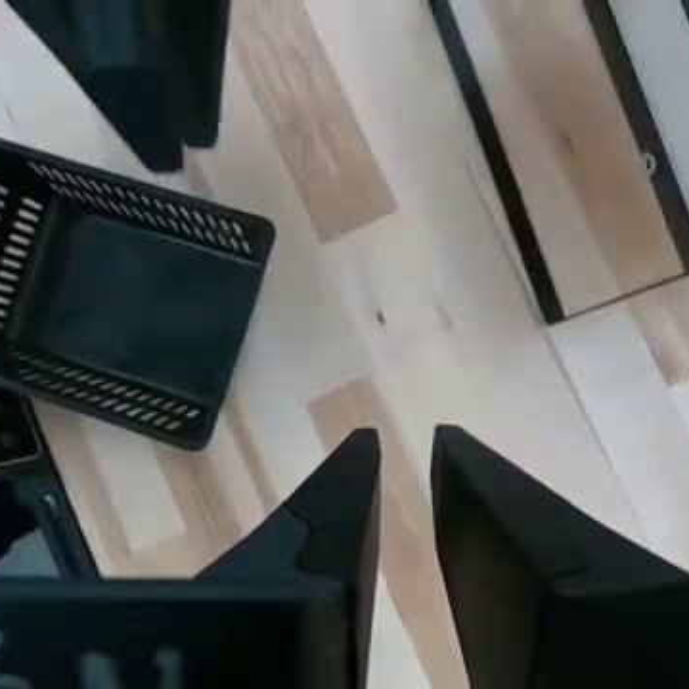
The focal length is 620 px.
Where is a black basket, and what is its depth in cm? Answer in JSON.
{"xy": [100, 274], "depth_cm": 35.6}
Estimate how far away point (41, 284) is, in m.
0.360
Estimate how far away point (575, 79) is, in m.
0.340
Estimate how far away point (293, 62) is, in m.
0.355
